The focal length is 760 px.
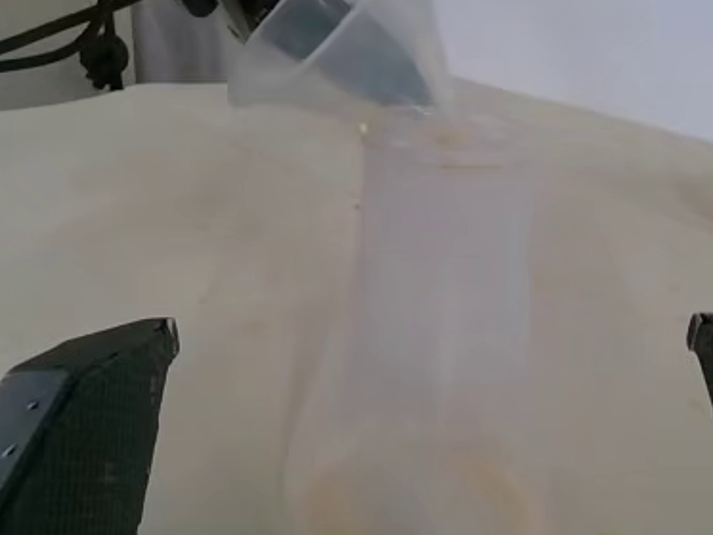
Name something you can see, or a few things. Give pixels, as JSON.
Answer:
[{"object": "funnel", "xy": [356, 27]}, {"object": "bottle", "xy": [421, 363]}]

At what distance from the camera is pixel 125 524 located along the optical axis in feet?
0.27

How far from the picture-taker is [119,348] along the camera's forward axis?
87 millimetres

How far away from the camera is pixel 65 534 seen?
2.67 inches

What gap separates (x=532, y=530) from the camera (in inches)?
9.61

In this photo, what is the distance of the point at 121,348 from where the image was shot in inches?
3.42

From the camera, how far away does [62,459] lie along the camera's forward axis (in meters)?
0.07

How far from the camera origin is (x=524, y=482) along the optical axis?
26.4 cm

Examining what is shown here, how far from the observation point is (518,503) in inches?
10.05
